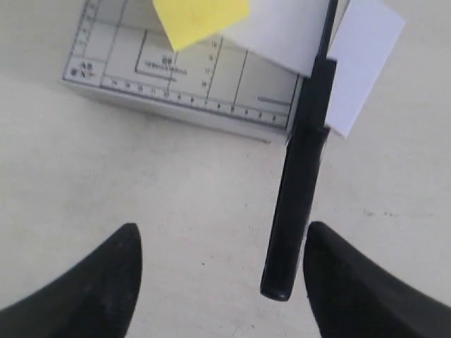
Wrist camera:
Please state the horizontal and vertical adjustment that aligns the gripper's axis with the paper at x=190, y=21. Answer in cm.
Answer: 2.0cm left; 7.4cm up
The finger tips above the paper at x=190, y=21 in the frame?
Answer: no
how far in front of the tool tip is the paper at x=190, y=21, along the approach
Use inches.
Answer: roughly 5.7in
